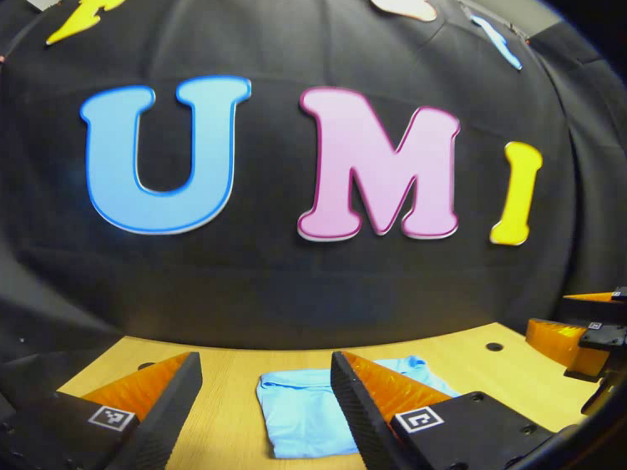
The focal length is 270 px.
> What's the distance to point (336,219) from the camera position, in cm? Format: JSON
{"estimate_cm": 46.1}
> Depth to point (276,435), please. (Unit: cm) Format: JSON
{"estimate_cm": 29.4}
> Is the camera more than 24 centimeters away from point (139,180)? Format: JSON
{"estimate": true}
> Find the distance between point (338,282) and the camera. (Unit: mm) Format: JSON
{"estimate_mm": 505}
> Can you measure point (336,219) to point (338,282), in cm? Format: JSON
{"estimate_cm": 14.0}
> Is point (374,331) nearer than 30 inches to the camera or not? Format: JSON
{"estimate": true}
